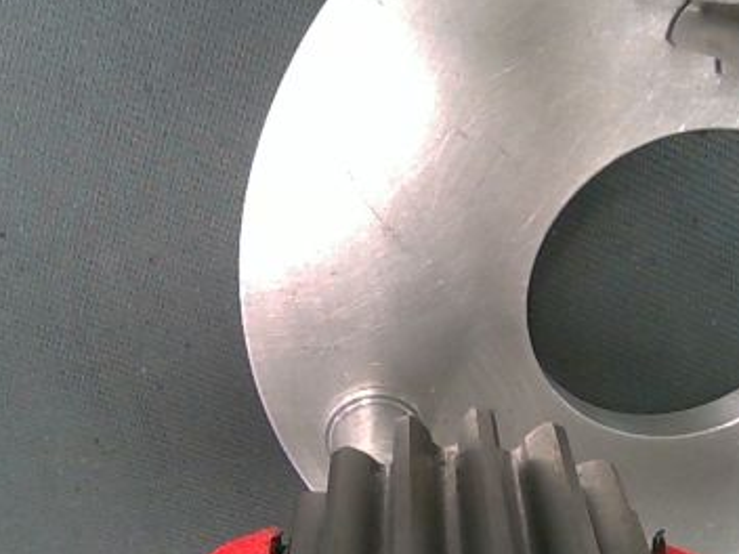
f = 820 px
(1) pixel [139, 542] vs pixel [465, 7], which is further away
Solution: Pixel [139, 542].
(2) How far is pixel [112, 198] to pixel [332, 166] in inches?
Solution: ~1.4 inches.
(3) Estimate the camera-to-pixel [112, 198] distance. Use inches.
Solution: ~5.0 inches.
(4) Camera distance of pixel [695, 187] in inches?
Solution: ~5.0 inches.
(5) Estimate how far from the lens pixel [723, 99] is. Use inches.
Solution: ~4.4 inches.
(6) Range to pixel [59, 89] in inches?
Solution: ~4.7 inches.
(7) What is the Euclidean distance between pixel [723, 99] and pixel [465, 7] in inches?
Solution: ~1.5 inches.
